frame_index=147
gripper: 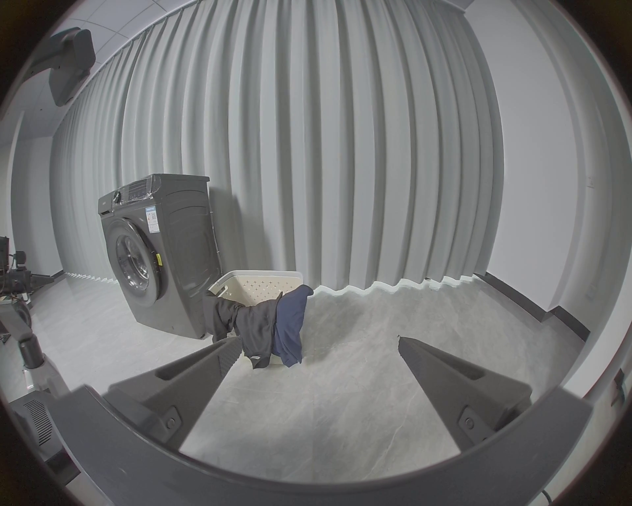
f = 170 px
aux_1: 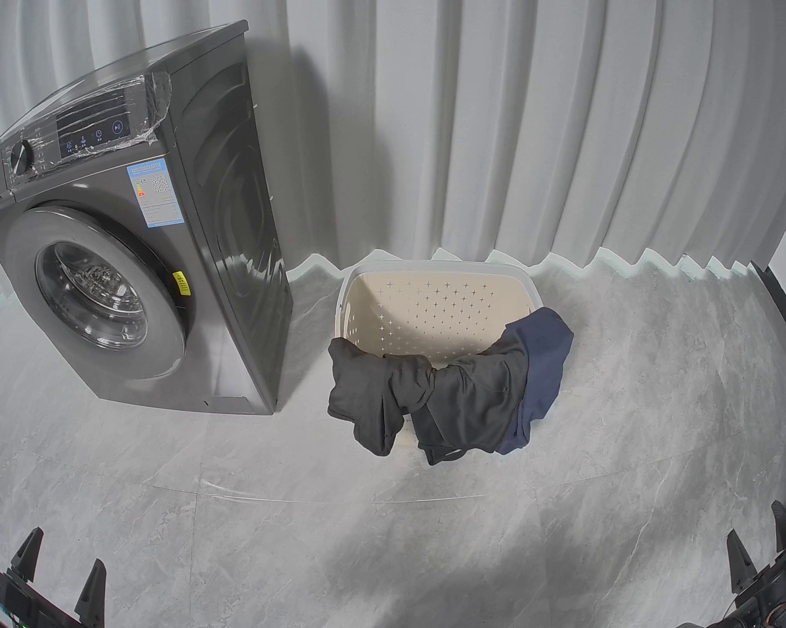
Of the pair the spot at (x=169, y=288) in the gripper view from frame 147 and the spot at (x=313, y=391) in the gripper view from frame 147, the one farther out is the spot at (x=169, y=288) in the gripper view from frame 147.
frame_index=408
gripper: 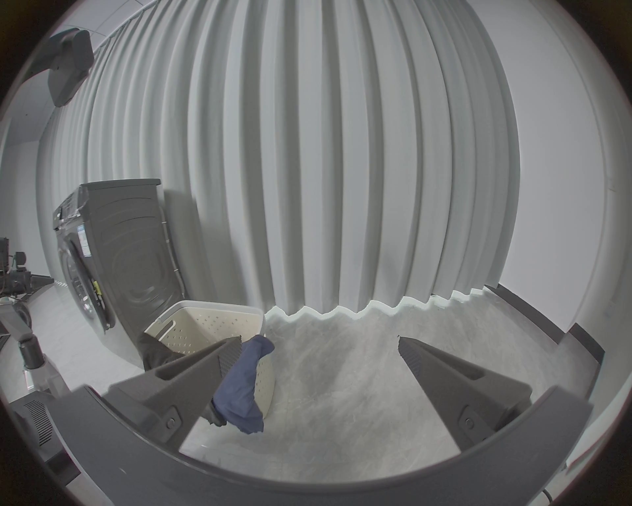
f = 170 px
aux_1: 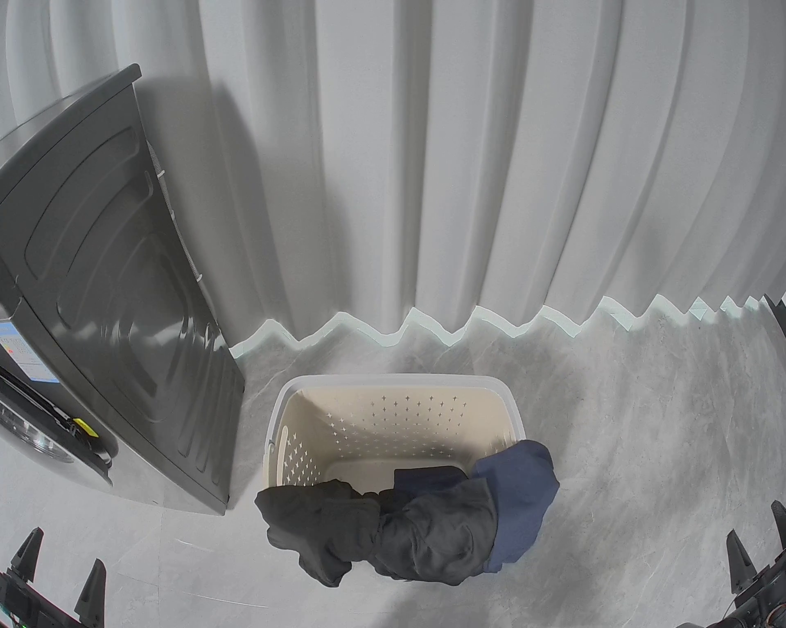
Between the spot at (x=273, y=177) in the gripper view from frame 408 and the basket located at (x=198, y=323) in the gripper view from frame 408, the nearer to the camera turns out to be the basket located at (x=198, y=323) in the gripper view from frame 408.
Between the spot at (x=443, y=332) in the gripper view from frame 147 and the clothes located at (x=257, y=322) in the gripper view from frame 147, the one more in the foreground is the clothes located at (x=257, y=322) in the gripper view from frame 147.
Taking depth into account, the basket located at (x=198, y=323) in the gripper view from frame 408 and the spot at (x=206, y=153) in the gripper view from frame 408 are 79 cm apart.
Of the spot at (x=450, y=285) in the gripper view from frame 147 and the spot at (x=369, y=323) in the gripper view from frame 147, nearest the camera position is the spot at (x=369, y=323) in the gripper view from frame 147.
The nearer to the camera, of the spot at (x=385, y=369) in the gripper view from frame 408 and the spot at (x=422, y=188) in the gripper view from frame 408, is the spot at (x=385, y=369) in the gripper view from frame 408.
